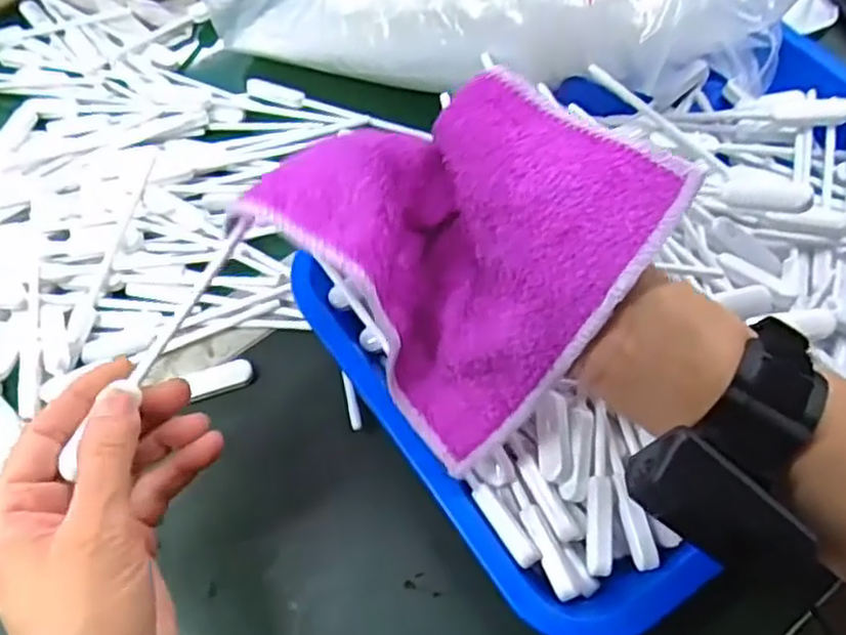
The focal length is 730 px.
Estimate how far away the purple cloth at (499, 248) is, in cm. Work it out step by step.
Edges: (406, 417), (700, 168)
Physical size ≈ 17.4 cm
Size in the image = √((700 − 406)² + (417 − 168)²) = 385 px
Depth = focal length × physical size / size in the image = 730 × 17.4 / 385 = 33.0 cm
